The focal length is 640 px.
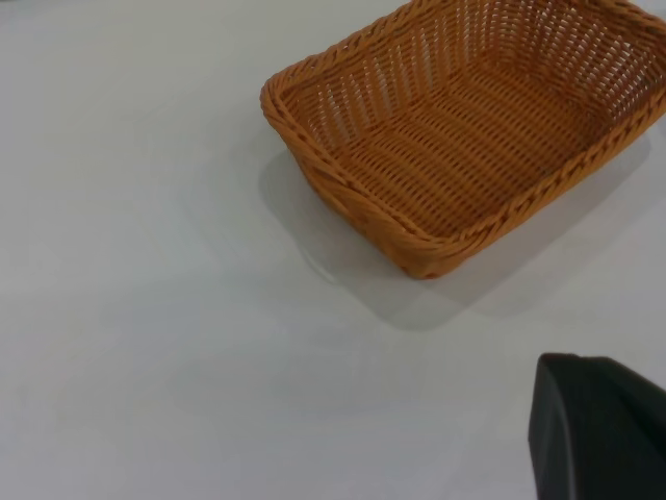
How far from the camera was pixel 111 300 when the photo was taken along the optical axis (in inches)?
17.53

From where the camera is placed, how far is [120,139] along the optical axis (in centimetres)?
53.1

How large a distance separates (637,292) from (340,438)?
0.232 metres

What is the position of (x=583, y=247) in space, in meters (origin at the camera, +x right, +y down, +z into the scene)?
(0.179, -0.008, 0.472)

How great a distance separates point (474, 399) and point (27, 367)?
289 millimetres

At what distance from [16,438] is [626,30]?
1.628 feet

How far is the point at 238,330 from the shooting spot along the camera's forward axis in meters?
0.434

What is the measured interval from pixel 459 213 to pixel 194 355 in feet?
0.701

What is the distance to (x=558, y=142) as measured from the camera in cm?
50.5

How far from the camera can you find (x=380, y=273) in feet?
1.504

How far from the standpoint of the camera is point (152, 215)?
48.9 centimetres

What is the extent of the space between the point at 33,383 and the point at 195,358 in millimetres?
101

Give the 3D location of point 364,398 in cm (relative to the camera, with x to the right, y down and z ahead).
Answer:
(1.6, 9.0, 40.8)

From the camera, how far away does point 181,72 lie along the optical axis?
0.576 m

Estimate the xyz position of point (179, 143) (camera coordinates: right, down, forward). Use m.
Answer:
(-0.133, -0.095, 0.530)

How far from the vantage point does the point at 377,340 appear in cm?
43.0

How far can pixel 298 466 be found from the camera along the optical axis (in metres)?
0.385

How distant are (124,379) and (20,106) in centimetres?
28.2
